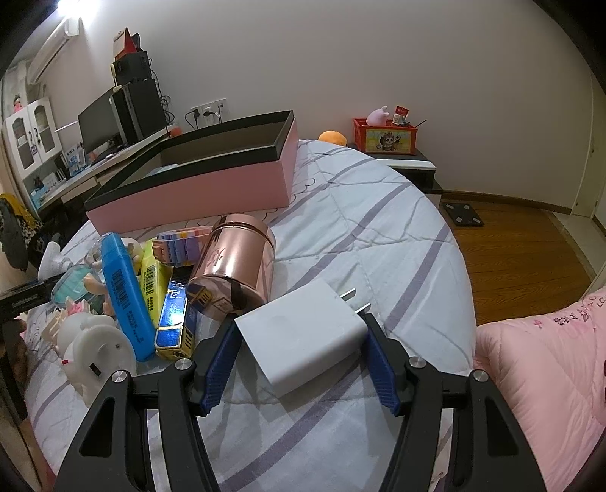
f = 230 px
**Question:** i need the depth for the blue marker at (121,291)
[metres]
**Answer:** 0.120 m.

**Question:** Could you work out the distance between the rose-gold tin at (235,260) and the blue marker at (121,291) (metres)?
**Answer:** 0.086 m.

**Question:** What's the depth to the white plug charger at (303,333) (metres)?
**Answer:** 0.093 m.

